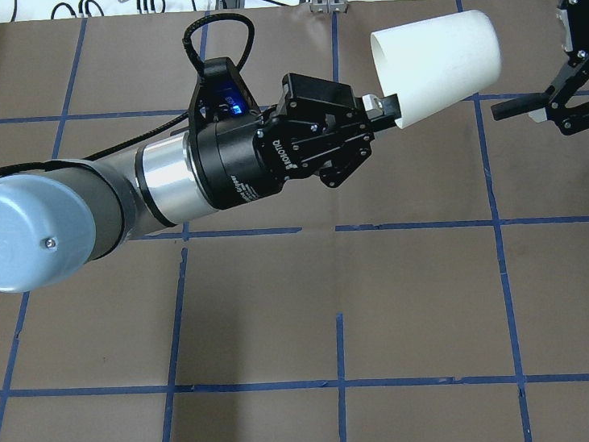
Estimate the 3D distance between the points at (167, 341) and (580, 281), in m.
0.61
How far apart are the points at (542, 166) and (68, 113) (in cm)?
82.2
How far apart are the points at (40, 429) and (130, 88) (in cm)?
59.5
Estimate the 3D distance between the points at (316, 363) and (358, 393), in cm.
7.2
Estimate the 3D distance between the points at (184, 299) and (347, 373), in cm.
26.8
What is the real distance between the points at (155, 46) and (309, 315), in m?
0.60
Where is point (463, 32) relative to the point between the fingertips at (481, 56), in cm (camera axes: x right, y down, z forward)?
-1.8, -1.0, -2.0
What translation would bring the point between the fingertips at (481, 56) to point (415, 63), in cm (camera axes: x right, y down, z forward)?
-5.4, 1.3, -2.3
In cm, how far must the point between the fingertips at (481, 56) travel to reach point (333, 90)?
11.6
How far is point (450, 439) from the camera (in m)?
0.74
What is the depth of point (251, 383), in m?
0.79
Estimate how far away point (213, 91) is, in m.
0.51
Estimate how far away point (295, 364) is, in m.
0.80
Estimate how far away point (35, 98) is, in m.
1.03
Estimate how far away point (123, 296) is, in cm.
85.9
